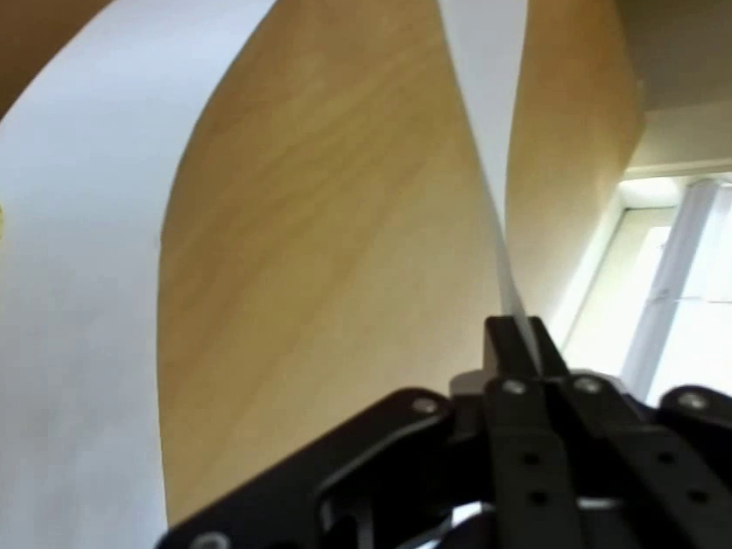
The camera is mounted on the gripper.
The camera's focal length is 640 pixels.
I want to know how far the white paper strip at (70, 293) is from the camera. 27.7 centimetres
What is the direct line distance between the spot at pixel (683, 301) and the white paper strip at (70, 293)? 56.6 centimetres
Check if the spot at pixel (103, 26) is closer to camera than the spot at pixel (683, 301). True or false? True
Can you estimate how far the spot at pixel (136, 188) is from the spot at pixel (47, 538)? 15.2 centimetres
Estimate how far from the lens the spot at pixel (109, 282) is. 28.9 centimetres
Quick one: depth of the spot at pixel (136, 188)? 29.7 centimetres
